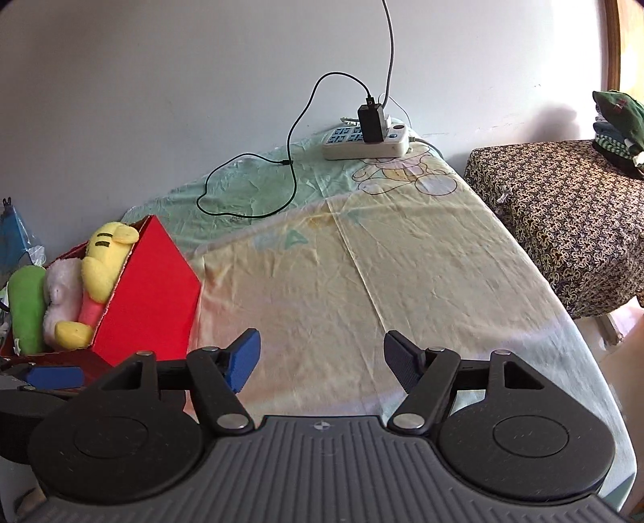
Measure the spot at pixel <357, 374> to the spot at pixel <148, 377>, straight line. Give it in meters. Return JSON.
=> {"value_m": 0.220}
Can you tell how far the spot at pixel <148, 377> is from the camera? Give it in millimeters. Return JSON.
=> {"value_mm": 68}
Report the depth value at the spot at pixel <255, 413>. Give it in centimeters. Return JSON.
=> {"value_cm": 25.3}
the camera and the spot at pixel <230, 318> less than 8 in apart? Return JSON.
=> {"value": false}
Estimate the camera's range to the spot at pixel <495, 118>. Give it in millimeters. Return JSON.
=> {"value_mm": 690}
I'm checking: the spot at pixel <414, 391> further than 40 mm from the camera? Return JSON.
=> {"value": true}
